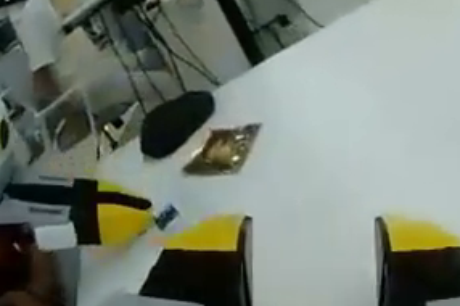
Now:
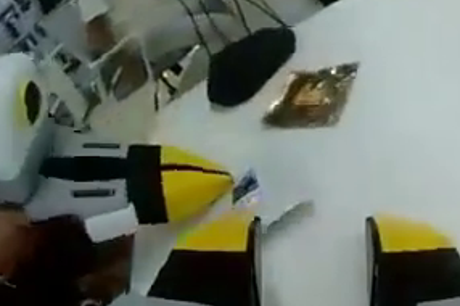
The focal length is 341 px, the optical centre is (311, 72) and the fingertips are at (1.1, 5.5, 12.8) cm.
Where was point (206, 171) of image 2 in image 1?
[135, 205]
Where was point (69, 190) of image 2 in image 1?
[27, 206]
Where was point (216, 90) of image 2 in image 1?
[148, 144]
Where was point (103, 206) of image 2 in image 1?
[53, 221]
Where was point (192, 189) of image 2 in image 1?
[123, 218]
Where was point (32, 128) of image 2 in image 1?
[3, 151]
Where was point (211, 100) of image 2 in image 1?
[144, 152]
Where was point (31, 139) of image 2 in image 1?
[2, 160]
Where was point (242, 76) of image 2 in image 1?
[169, 132]
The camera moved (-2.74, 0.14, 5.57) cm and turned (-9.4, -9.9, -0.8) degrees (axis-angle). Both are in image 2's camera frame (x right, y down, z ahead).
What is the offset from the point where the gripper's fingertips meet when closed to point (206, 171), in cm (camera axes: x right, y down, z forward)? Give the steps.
In image 1: (135, 205)
Lens distortion: too large to triangulate
Depth ≈ 20.4 cm
Right of the camera ≈ -6.7 cm
Down from the camera ≈ 6.3 cm
From the fingertips = (right, down, depth) - fingertips = (-6.7, 6.3, 20.4) - (1.1, 5.5, 12.8) = (-7.8, 0.8, 7.6) cm
If I closed now, would that point be between the fingertips? no
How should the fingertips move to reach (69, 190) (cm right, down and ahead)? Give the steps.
In image 1: (27, 206)
Lens distortion: too large to triangulate
Depth ≈ 14.8 cm
Right of the camera ≈ -13.6 cm
Down from the camera ≈ 6.7 cm
From the fingertips = (right, down, depth) - fingertips = (-13.6, 6.7, 14.8) - (1.1, 5.5, 12.8) = (-14.7, 1.2, 2.0) cm
If I closed now, would that point be between the fingertips? no
